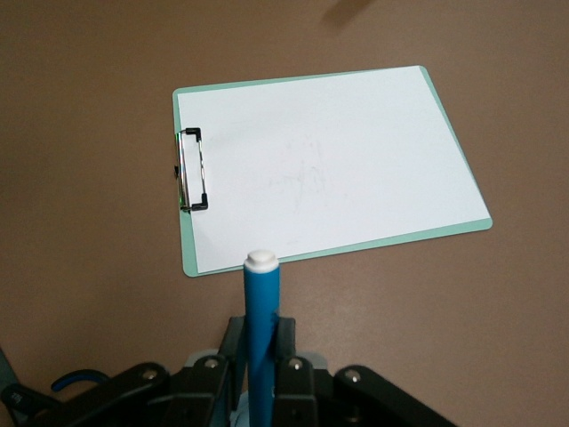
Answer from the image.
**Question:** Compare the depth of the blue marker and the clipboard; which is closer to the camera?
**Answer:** The blue marker.

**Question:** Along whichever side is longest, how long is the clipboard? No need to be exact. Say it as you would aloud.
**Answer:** Three hundred eight millimetres.

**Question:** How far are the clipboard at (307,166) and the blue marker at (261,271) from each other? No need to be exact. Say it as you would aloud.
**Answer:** Two hundred thirty-one millimetres.

